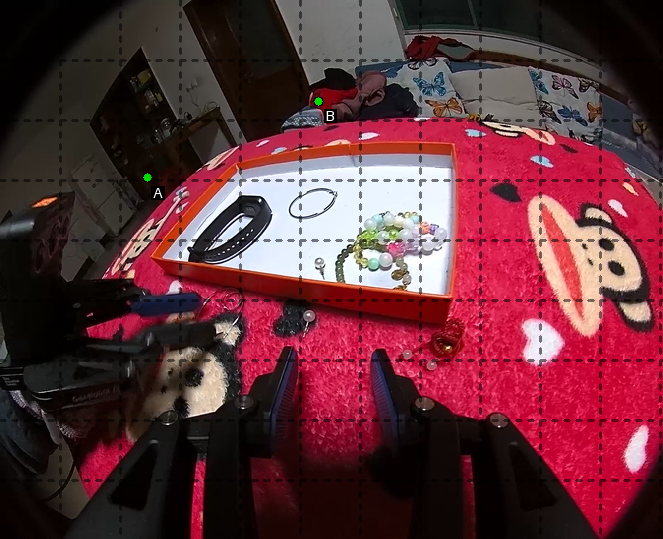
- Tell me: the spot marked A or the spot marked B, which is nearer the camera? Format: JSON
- {"result": "spot marked B"}
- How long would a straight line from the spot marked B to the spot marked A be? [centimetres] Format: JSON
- {"result_cm": 216.6}
